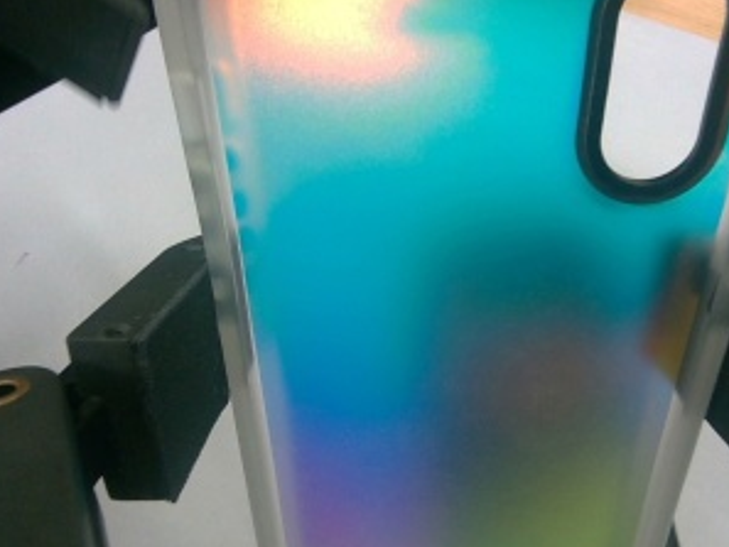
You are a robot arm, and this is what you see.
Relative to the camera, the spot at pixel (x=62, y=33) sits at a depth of 11.7 cm.
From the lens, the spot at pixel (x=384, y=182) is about 6.5 cm away.
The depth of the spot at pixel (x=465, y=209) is 6.5 cm.
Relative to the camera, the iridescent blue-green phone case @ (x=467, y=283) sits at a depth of 6.8 cm.
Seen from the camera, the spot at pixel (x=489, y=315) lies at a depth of 7.0 cm.
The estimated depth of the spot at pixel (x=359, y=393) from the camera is 7.9 cm.
